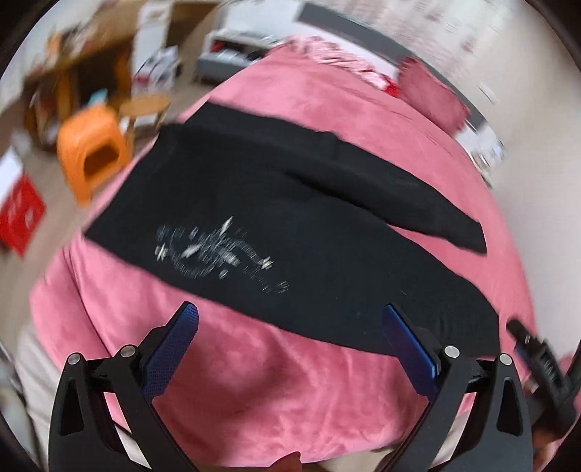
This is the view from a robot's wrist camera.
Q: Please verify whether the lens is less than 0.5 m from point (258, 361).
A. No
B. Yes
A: B. Yes
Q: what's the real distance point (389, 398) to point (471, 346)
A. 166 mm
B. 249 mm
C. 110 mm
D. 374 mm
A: B. 249 mm
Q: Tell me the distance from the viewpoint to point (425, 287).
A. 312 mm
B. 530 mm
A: A. 312 mm
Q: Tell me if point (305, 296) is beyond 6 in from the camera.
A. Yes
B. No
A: A. Yes
